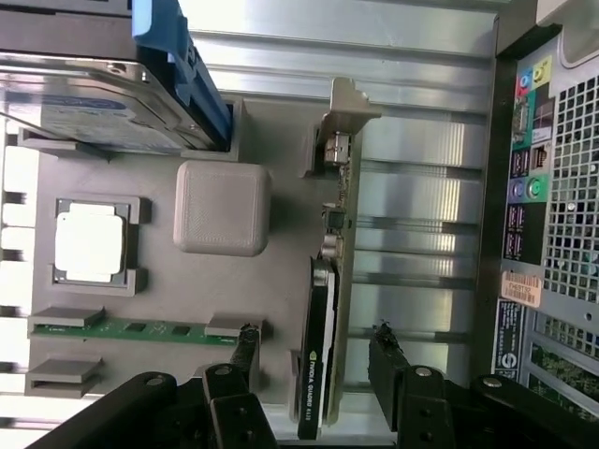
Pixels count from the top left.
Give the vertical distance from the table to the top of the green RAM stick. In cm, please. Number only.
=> 3.3
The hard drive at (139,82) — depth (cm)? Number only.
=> 11.4
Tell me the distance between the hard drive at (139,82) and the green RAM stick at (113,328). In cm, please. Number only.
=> 17.7
